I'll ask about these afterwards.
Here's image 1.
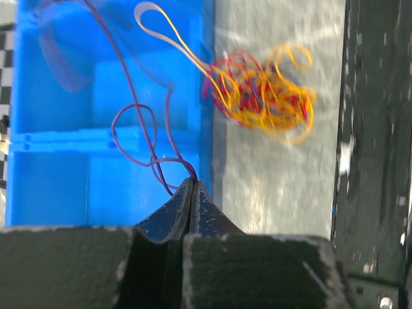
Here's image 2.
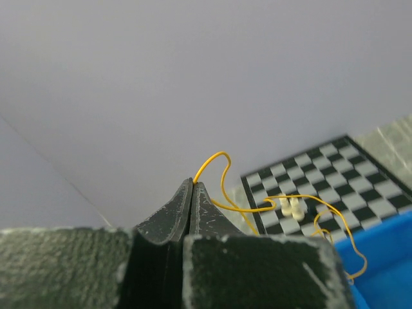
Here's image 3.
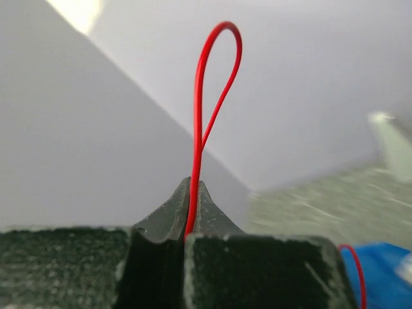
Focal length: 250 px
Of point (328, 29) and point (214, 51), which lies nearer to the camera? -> point (328, 29)
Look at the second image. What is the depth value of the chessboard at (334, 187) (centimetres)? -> 57.5
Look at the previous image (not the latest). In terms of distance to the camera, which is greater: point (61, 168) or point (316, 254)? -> point (61, 168)
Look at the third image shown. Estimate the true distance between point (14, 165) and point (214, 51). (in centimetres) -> 58.6
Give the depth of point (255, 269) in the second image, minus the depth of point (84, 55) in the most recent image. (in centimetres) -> -75.2
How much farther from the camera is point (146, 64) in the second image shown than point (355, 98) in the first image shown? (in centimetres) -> 27.2
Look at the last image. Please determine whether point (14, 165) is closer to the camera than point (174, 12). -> Yes.
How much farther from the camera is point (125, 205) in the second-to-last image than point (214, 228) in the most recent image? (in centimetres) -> 66.2
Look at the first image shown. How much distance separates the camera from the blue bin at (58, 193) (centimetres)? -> 35.9
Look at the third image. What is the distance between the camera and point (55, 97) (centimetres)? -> 67.2
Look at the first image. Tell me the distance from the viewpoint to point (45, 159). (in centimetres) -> 34.0
